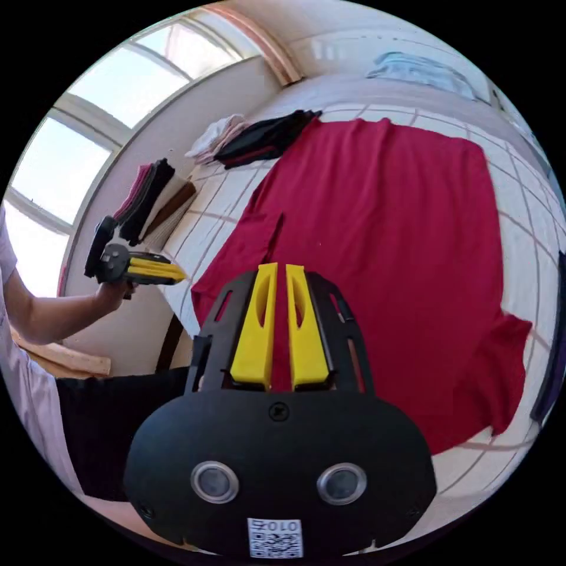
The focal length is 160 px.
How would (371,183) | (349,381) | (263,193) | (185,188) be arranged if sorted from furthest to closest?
(185,188)
(263,193)
(371,183)
(349,381)

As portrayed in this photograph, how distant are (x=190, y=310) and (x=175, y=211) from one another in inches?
21.22

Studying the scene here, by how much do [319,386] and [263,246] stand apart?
0.289 meters

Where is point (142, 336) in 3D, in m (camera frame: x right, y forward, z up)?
(-1.317, 1.174, -0.454)

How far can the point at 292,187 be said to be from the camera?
0.337 m

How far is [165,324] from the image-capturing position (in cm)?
131.5

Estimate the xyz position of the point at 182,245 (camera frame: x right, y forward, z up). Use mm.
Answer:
(-374, 537, 161)

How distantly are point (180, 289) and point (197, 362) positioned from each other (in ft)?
1.559

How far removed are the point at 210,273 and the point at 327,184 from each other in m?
0.323

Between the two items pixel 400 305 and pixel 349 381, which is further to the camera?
pixel 400 305

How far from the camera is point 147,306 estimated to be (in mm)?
1143

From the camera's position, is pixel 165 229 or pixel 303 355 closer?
pixel 303 355

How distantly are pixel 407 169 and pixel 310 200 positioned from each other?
0.709 feet

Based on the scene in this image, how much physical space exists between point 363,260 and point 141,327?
1725mm

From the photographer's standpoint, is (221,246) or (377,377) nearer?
(377,377)

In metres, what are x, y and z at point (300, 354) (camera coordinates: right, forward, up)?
(0.008, 0.067, -0.028)

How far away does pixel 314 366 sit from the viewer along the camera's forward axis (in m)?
0.063

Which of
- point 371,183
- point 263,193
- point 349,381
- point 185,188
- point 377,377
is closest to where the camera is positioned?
point 349,381

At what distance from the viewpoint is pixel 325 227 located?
270mm

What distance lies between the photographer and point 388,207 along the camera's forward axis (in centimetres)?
22.5

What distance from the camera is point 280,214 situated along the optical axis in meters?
0.328

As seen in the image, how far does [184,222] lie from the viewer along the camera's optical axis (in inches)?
24.01

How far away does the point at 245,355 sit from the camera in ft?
0.217
